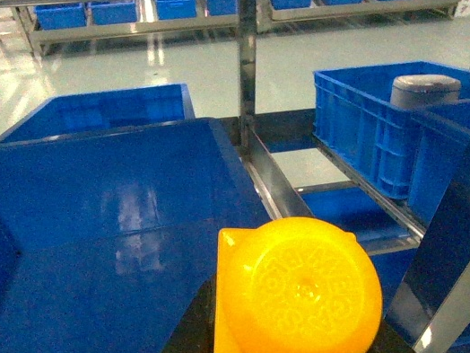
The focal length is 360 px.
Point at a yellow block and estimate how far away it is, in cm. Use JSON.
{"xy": [299, 313], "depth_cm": 6.4}
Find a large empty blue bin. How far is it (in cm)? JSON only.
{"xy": [79, 260], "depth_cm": 52.7}
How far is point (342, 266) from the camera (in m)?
0.07
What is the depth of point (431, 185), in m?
0.55
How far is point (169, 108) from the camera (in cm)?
90.2
